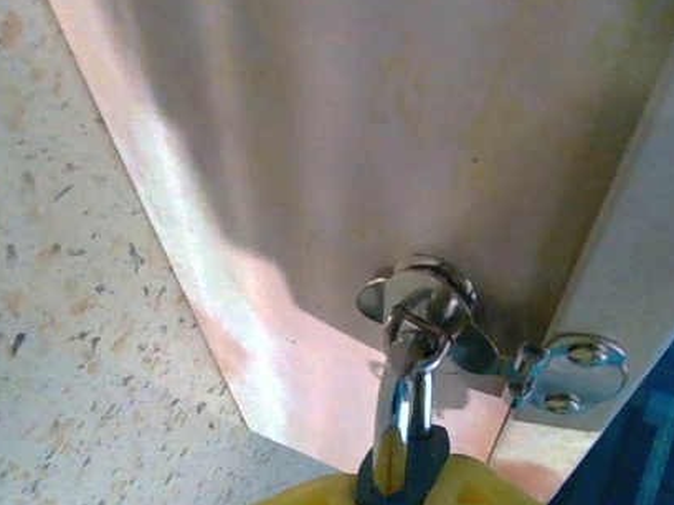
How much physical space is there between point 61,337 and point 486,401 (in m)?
0.071

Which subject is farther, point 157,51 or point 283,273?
point 283,273

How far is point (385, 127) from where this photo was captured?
74 mm

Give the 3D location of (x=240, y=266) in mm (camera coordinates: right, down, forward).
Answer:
(-17, 3, 115)

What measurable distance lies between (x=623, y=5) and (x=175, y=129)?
6.1cm

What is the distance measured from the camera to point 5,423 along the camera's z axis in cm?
10.1

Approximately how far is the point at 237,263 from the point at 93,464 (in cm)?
5.1

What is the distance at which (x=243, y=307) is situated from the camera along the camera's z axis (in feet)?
0.418

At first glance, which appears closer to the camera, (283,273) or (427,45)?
(427,45)

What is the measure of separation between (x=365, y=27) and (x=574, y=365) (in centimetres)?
4.9

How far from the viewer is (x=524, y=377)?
0.287ft

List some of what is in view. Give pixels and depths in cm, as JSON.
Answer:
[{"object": "padlock", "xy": [390, 449], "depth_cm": 8.3}]

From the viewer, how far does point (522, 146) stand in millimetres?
67

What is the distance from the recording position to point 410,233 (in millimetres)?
85

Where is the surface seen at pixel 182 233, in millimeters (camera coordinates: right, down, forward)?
(-27, -3, 115)

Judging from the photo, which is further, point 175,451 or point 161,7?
point 175,451

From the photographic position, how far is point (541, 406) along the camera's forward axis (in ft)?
0.306

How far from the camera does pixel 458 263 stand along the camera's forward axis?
8.5 centimetres
